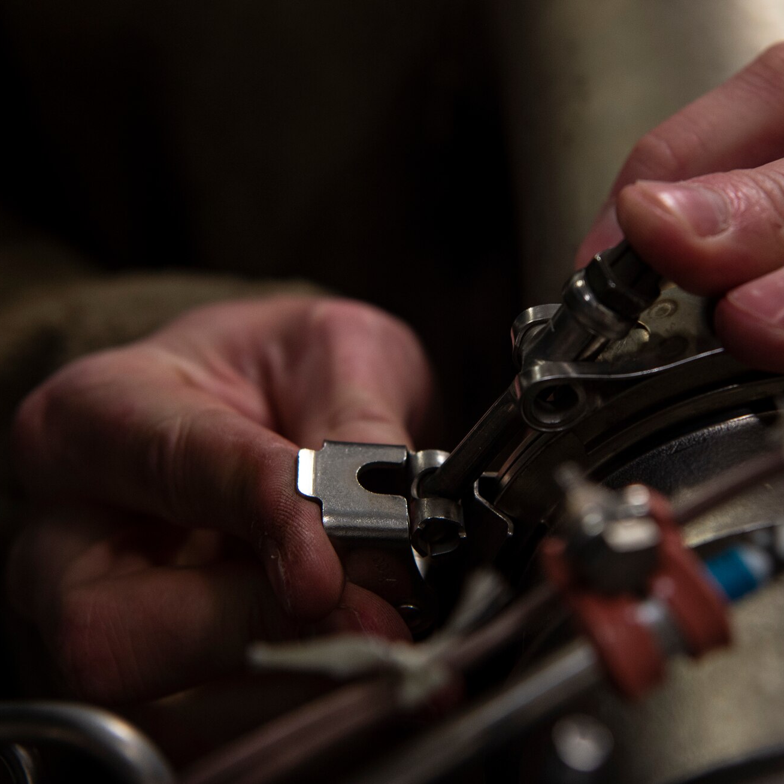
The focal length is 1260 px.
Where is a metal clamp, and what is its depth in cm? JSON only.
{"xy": [379, 507], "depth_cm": 21.2}
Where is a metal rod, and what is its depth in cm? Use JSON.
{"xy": [476, 448], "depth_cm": 20.3}
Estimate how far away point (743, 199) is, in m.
0.199
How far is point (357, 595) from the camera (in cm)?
21.4
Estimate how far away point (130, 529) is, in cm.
26.6
